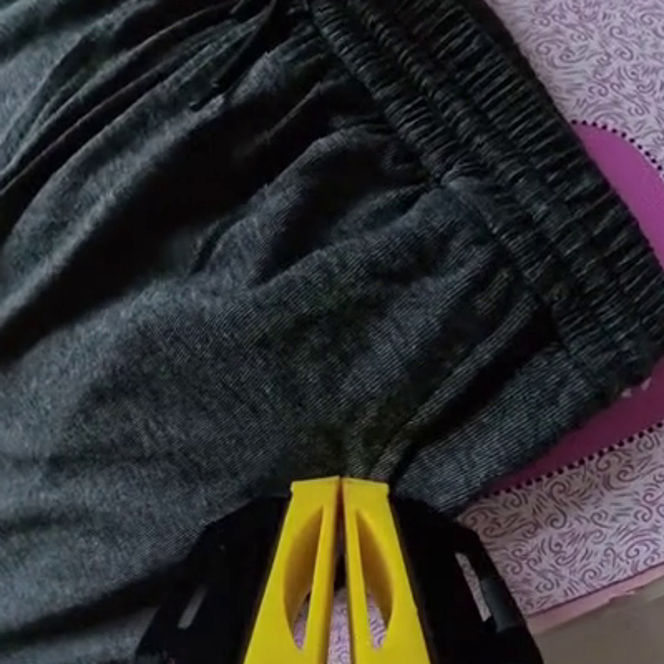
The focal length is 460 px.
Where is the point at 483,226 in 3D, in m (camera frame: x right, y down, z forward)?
(0.046, -0.034, 0.144)

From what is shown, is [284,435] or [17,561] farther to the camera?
[17,561]

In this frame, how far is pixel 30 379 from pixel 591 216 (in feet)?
0.873

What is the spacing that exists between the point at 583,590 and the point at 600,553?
1.7cm

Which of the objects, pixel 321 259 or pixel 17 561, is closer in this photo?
pixel 321 259

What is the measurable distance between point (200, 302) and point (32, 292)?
0.110 m

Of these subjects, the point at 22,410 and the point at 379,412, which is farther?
the point at 22,410

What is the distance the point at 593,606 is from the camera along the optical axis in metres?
0.151

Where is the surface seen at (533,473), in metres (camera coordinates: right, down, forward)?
(0.078, 0.050, 0.164)

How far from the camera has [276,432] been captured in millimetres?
171

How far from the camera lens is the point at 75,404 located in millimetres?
208

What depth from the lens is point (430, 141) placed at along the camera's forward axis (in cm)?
16.1

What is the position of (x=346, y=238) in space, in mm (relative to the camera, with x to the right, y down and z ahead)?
(5, -34, 172)

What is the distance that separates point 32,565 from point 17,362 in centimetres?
12.0

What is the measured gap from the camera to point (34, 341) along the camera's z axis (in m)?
0.226

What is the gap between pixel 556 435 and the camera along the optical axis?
135mm

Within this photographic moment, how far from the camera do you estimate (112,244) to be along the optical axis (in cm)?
20.2

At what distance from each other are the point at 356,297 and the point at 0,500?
0.814 feet

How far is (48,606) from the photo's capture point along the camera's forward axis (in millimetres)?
212

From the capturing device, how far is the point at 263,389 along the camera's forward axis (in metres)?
0.169

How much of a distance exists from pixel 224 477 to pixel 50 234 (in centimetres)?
15.6
